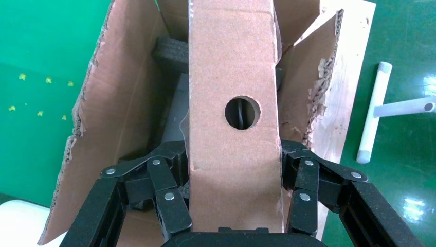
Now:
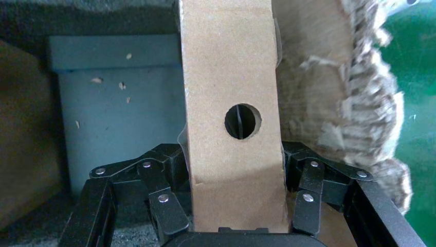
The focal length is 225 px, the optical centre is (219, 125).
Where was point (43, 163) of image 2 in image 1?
[151, 133]
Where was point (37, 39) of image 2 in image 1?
[176, 71]
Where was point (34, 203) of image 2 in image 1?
[141, 151]
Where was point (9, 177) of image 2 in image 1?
[140, 133]
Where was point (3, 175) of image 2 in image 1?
[139, 131]
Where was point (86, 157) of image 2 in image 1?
[171, 138]
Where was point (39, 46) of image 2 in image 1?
[174, 74]
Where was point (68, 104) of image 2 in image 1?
[174, 106]
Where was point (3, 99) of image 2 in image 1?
[151, 96]
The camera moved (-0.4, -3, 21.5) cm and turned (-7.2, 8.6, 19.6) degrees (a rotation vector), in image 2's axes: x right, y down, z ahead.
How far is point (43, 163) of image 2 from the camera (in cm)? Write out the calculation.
Match in image 1: (151, 133)
Lens distortion: small
Without the rotation = (151, 133) rotated by (7.2, -8.6, -19.6) degrees = (115, 134)
Shift in x = 115 - 43 = 72 px
Pixels from centre = 115 - 219 = -104 px
Depth = (focal length * move right - pixels from centre * move ahead) / shift = (225 * (-0.4) - (-104) * 21.5) / 72 = (-90 - (-2236)) / 72 = 2146 / 72 = 29.8 cm
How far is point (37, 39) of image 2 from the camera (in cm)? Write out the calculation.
Match in image 1: (176, 71)
Lens distortion: small
Without the rotation = (176, 71) rotated by (7.2, -8.6, -19.6) degrees = (116, 63)
Shift in x = 116 - 37 = 79 px
Pixels from centre = 116 - 219 = -103 px
Depth = (focal length * move right - pixels from centre * move ahead) / shift = (225 * (-0.4) - (-103) * 21.5) / 79 = (-90 - (-2214.5)) / 79 = 2124.5 / 79 = 26.9 cm
